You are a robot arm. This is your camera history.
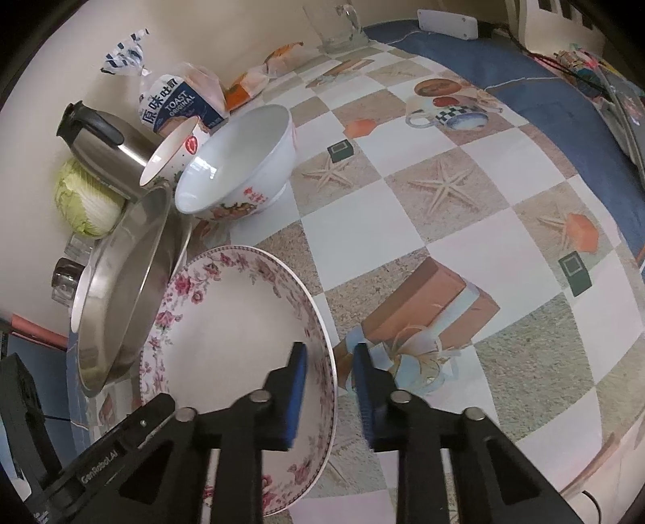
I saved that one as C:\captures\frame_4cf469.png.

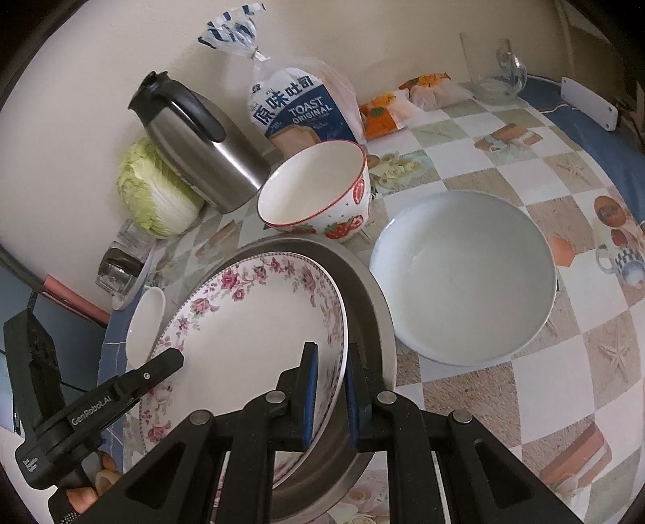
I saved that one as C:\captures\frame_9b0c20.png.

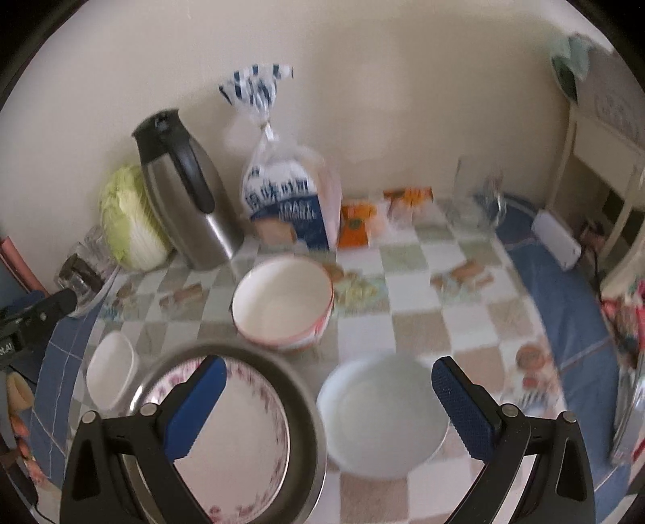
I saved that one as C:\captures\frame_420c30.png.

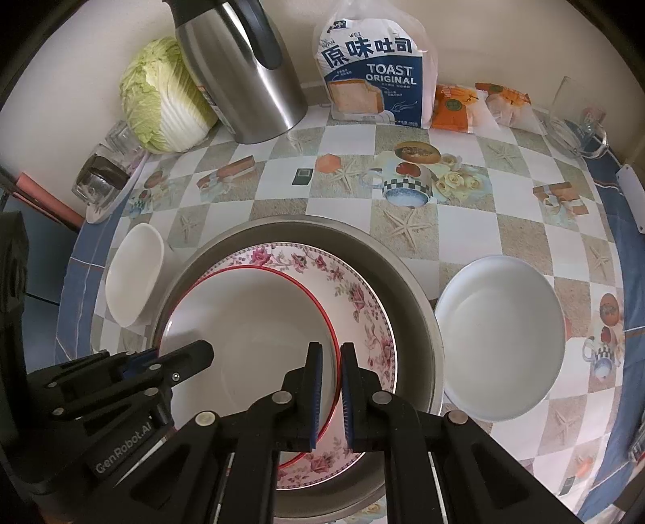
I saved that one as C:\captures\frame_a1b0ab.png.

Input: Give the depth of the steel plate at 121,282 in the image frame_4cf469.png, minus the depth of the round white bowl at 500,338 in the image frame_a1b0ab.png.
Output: 7.4 centimetres
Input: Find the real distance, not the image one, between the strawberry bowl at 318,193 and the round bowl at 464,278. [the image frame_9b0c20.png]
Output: 17.9 centimetres
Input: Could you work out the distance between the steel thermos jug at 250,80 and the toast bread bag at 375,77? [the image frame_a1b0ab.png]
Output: 14.8 centimetres
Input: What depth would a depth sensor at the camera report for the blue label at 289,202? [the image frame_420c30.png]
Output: 31.8 centimetres
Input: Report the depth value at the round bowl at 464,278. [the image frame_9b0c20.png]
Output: 15.0 centimetres
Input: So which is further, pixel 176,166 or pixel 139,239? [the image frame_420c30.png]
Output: Pixel 139,239
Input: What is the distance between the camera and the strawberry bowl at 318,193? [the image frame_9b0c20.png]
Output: 26.1 centimetres
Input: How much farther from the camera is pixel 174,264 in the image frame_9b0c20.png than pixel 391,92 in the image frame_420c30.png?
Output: 10.0 centimetres
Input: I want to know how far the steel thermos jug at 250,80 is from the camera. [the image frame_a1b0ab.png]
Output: 21.3 centimetres
